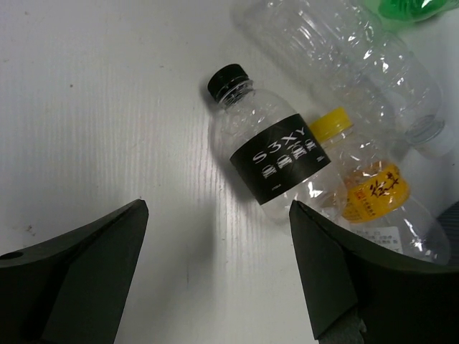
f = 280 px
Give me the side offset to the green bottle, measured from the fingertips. right: 159mm
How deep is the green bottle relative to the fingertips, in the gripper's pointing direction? approximately 199mm
